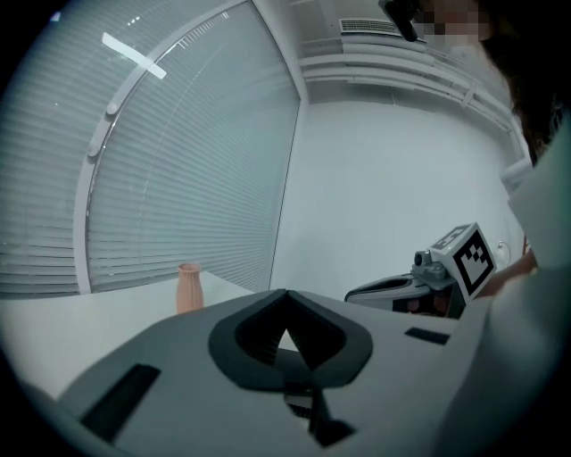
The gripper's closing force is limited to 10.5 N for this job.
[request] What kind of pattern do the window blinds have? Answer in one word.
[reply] Striped
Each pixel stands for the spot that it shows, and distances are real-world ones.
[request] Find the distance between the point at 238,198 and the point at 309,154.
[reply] 89.2 centimetres
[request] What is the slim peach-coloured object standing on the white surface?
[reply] A vase
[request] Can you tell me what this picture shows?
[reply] A fisheye view over a grey and black gripper shows a peach vase on a white surface, window blinds, a white wall, and a person at the right near a device with a black-and-white marker.
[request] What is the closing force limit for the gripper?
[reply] 10.5 N
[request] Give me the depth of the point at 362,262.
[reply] 94.0 centimetres
